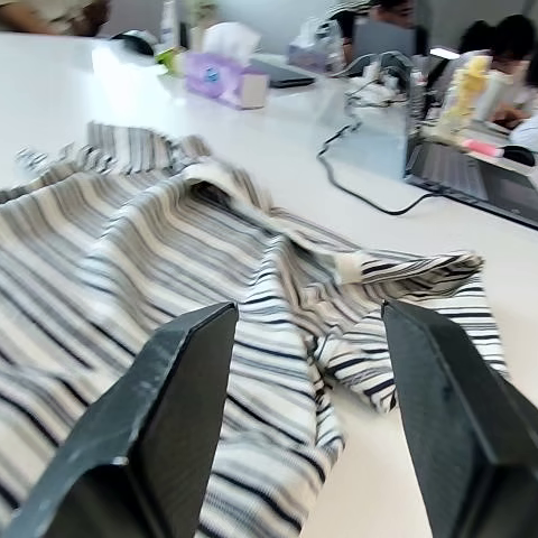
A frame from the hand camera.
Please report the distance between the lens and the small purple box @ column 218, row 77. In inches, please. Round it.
24 inches
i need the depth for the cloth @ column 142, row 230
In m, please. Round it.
0.25 metres
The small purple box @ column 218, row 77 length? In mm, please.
158 millimetres
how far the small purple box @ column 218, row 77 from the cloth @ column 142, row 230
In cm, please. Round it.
51 centimetres
